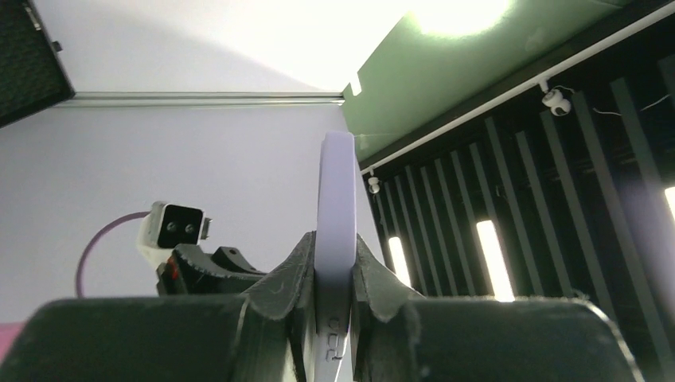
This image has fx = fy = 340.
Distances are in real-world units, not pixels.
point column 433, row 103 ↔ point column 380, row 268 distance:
1.99 meters
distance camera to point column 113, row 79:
0.75 meters
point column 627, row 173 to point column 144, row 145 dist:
1.89 meters
